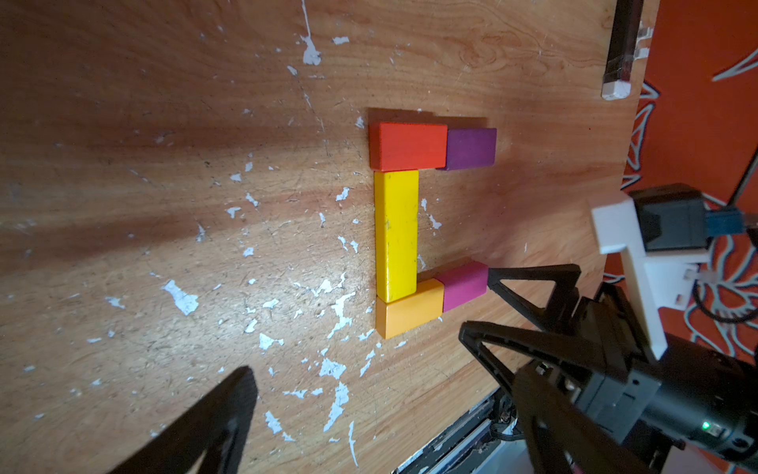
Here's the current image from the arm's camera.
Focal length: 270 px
- Relative to my fingertips, how far to the side is the yellow bar seen at (395, 234)? Give it in cm. A rough figure will do.
= 1 to the right
- In the direction the fingers point, how far is the yellow bar seen at (395, 234) ahead of the jaws? Give it in cm. A rough figure will do.
= 11
- Report fingertip-to-red block seen at (408, 145) range. Give it in cm. A rough figure will do.
= 13
- Which direction, left or right, aligns the end effector with the orange block seen at (410, 314)?
= right
- How far should I advance the hand so its fingertips are level with the orange block seen at (410, 314)? Give it in cm. A rough figure will do.
= 10
